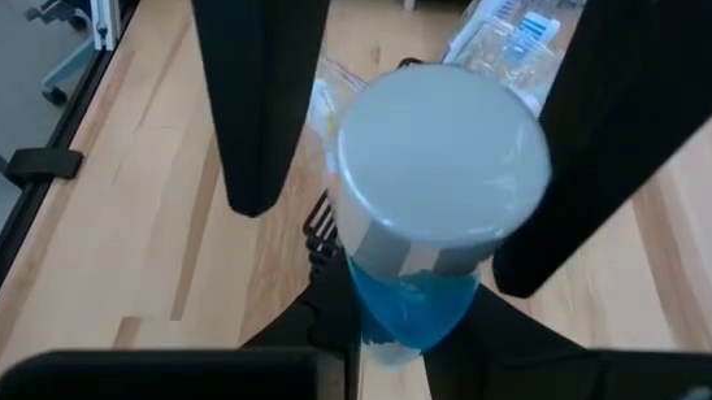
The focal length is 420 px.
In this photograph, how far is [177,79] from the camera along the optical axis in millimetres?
413

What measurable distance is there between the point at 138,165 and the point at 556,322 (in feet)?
1.185

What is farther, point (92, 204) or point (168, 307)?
point (92, 204)

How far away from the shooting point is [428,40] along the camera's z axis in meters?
0.448

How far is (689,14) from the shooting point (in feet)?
0.134

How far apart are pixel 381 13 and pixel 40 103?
1439 mm

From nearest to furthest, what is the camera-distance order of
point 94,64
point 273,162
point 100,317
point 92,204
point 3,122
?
point 273,162 → point 100,317 → point 92,204 → point 94,64 → point 3,122

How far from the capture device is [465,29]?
0.222 m

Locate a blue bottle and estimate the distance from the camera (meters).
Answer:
[433, 191], 0.042 meters

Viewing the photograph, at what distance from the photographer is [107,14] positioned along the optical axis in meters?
0.420

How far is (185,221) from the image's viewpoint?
34.0 cm

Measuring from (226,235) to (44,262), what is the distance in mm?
140

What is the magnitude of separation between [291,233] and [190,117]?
0.157 meters

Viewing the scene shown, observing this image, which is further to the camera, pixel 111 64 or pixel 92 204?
pixel 111 64

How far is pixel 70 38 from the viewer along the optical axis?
4.993ft

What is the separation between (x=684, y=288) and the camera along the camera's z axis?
32.3cm

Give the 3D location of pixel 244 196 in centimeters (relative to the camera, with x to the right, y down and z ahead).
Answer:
(-1.6, 0.0, 6.1)

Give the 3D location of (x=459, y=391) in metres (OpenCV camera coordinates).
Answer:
(0.017, 0.032, 0.071)
